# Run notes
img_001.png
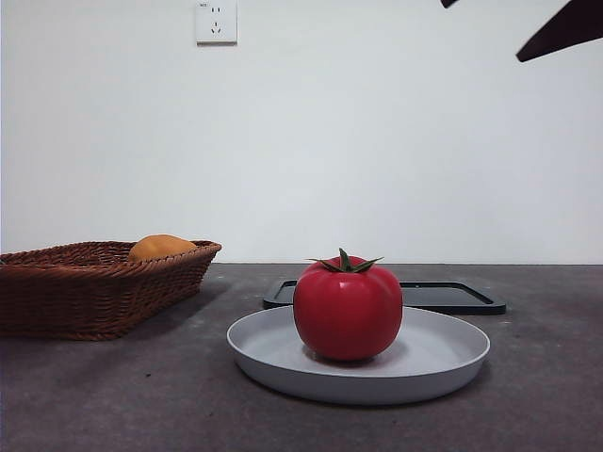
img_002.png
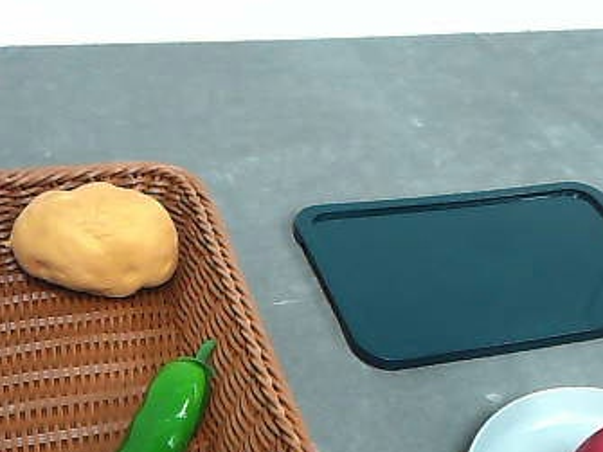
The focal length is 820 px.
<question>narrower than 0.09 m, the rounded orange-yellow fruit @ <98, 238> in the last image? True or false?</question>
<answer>true</answer>
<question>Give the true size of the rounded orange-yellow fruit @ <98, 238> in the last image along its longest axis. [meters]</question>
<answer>0.092 m</answer>
